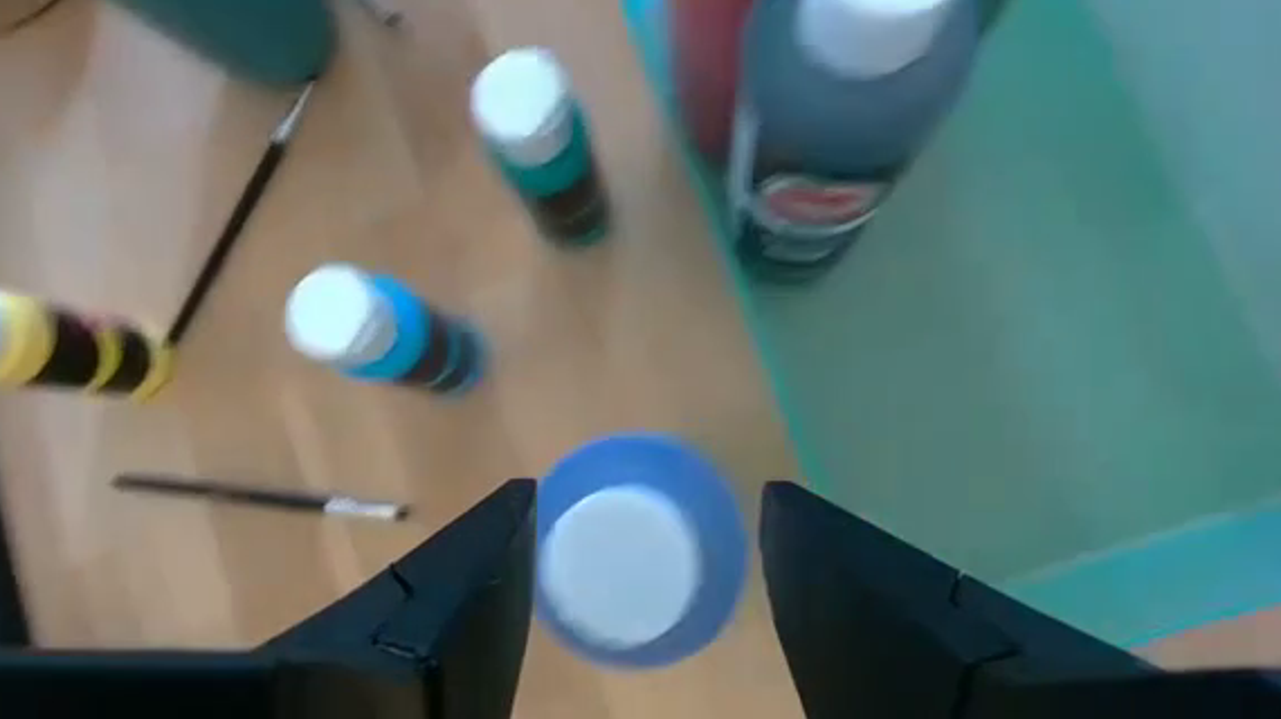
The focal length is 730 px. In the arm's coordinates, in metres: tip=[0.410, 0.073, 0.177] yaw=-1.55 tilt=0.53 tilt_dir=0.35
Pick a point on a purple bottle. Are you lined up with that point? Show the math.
Purple bottle: pixel (630, 553)
Spot straight below the gripper: (657, 509)
Error right in the picture ≈ -0.005 m
Error up in the picture ≈ -0.007 m
Picture right, in the arm's axes = (cos(yaw), sin(yaw)) = (cos(-1.55), sin(-1.55)) = (0.021, -1.000)
Picture up, in the arm's axes = (-sin(yaw), cos(yaw)) = (1.000, 0.021)
Move = error right × picture right + error up × picture up = -0.005 × (0.021, -1.000) + (-0.007) × (1.000, 0.021) = (-0.007, 0.005) m
New position = tip + move = (0.410, 0.073) + (-0.007, 0.005) = (0.403, 0.078) m
Length of the move = √((-0.007)² + 0.005²) = 0.009 m
Lined up (within 0.02 m)? 0.009 < 0.02, so yes
